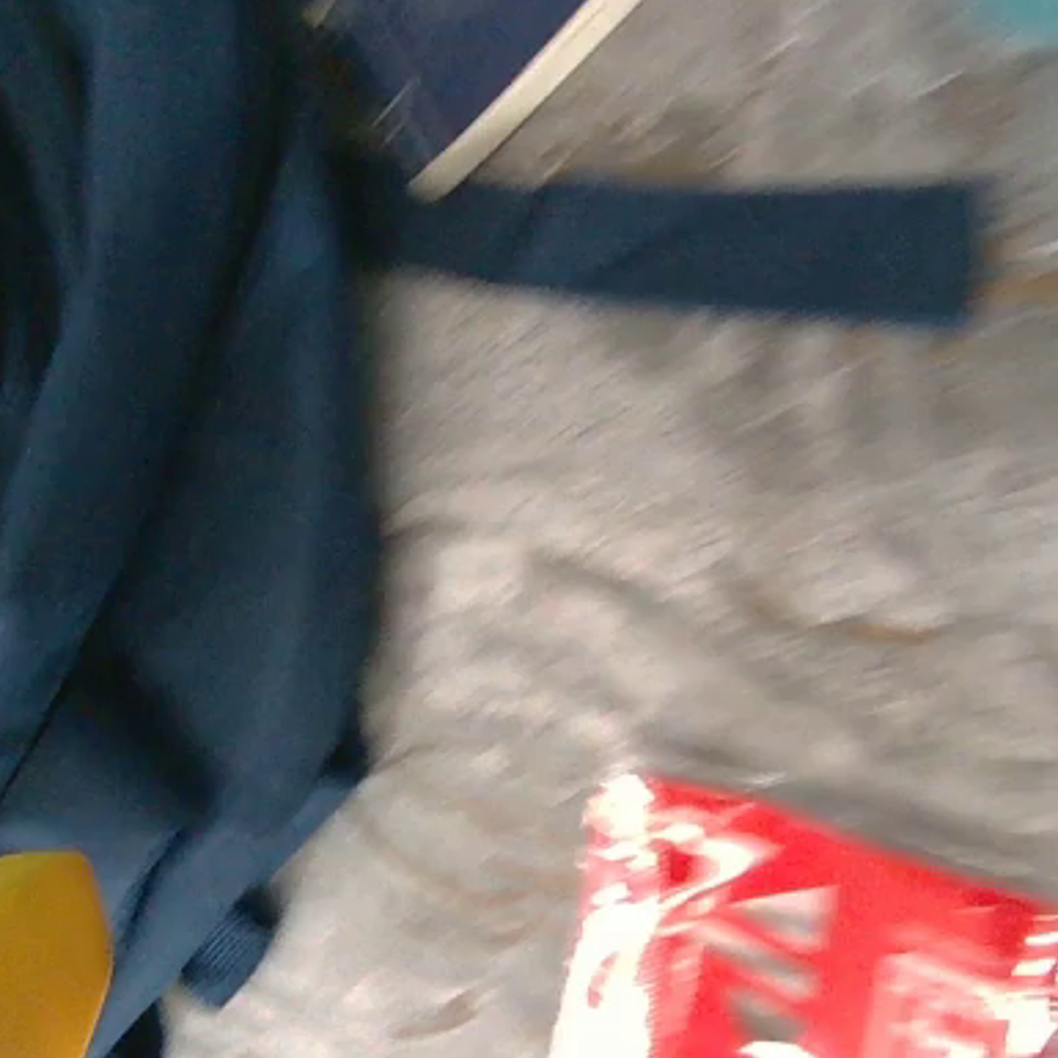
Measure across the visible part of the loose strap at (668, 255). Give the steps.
True span ≈ 2.2 cm
Edge pixels: (666, 307), (671, 189)
Span in pixels = √((671 − 666)² + (307 − 189)²) = 118 px
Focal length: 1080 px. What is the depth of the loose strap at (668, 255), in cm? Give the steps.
Distance = focal length × true span ÷ span in pixels = 1080 × 2.2 ÷ 118 = 20.1 cm
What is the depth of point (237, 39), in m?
0.204
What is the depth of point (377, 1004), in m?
0.228
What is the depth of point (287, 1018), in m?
0.242
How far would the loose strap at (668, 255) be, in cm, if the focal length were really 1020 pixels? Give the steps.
Distance = focal length × true span ÷ span in pixels = 1020 × 2.2 ÷ 118 = 19.0 cm
